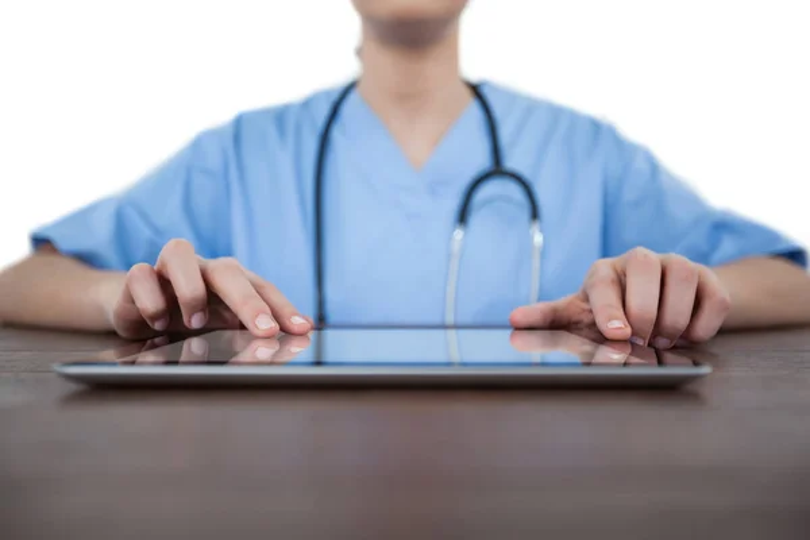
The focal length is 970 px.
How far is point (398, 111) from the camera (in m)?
0.691
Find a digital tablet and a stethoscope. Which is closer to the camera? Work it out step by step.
Digital tablet: at (385, 361), depth ≈ 34.4 cm
Stethoscope: at (461, 213), depth ≈ 63.9 cm
Compare the depths: 34.4 < 63.9
Closer: digital tablet
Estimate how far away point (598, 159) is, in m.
0.675
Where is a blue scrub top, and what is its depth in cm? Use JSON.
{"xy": [411, 207], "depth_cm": 64.8}
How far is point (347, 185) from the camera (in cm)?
65.5
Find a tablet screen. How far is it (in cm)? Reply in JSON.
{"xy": [397, 350], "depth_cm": 37.5}
